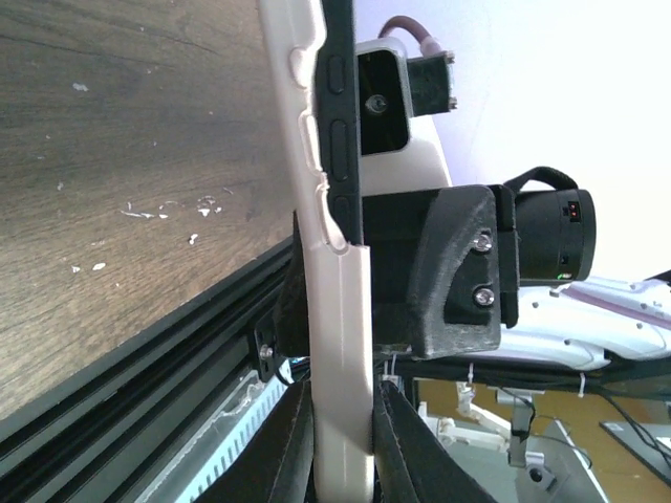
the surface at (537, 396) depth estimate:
0.76 meters
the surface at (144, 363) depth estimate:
0.30 meters
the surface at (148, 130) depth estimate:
0.29 meters
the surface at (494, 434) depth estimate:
1.28 meters
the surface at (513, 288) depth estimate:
0.18 meters
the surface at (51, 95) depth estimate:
0.22 meters
